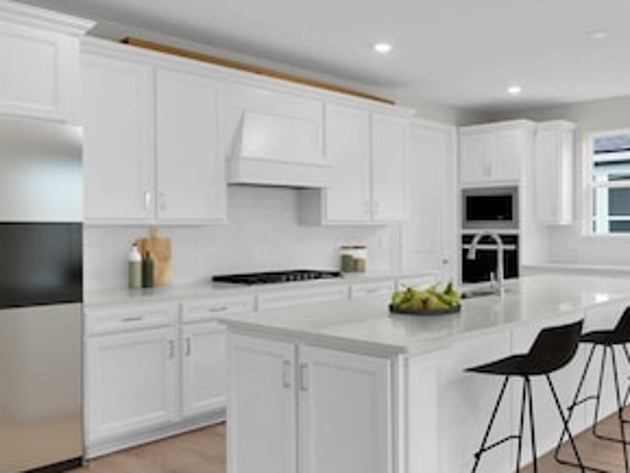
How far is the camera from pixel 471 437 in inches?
118

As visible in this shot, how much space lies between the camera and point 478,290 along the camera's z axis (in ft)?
13.1

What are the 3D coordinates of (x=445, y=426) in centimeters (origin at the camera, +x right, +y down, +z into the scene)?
(53, 76, 260)

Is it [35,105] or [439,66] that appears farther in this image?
[439,66]

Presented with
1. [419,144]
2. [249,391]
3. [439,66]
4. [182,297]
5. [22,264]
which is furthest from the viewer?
[419,144]

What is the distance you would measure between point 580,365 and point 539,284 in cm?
75

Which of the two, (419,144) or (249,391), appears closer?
(249,391)

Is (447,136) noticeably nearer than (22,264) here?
No

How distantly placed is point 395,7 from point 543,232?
3.80m

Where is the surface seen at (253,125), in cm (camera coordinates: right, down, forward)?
(-41, -81, 497)

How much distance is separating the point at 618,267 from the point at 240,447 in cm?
449

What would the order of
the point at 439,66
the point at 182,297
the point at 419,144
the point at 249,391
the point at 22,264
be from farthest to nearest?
the point at 419,144, the point at 439,66, the point at 182,297, the point at 22,264, the point at 249,391

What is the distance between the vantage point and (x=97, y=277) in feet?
15.3

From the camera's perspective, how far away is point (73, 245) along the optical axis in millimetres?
3792

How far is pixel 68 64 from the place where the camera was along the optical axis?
3866 millimetres

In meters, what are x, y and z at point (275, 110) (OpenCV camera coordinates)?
(-0.26, -0.96, 5.16)

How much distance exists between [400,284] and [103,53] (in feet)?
9.53

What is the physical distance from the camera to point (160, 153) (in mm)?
4582

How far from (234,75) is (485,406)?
119 inches

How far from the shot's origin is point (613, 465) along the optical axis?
3.32 m

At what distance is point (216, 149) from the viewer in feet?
15.9

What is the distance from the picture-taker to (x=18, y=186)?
142 inches

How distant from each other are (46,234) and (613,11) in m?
3.46
